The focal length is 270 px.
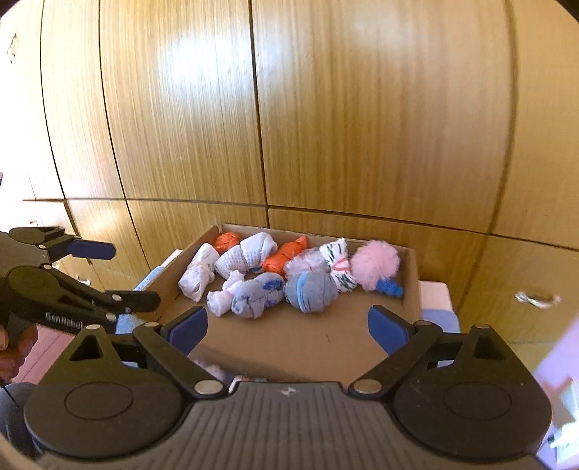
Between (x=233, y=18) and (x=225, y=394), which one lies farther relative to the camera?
(x=233, y=18)

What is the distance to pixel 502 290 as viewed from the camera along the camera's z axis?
0.321 metres

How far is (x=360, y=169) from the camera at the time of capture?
312mm

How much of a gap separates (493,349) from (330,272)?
262 mm

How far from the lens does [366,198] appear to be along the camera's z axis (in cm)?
32.8

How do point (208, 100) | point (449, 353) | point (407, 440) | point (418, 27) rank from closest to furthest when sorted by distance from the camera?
point (407, 440), point (449, 353), point (418, 27), point (208, 100)

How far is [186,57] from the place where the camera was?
0.293 m

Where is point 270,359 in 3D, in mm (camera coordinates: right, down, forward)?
(-19, 112, 232)

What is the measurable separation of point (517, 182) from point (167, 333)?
381 millimetres

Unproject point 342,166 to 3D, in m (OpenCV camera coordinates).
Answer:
(0.064, -0.089, 0.317)

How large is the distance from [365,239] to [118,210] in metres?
0.499

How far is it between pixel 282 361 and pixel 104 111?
517 mm

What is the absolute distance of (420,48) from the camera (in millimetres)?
213

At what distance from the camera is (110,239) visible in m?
0.562

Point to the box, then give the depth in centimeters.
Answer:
[413,278], 28.0 centimeters

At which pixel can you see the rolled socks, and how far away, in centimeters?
(267, 278), 30.2 centimeters

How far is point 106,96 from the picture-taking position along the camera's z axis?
360 millimetres

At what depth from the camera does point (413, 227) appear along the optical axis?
327 mm

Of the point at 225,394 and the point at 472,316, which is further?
the point at 472,316

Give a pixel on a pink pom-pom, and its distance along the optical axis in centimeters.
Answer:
(374,264), 30.2 centimeters
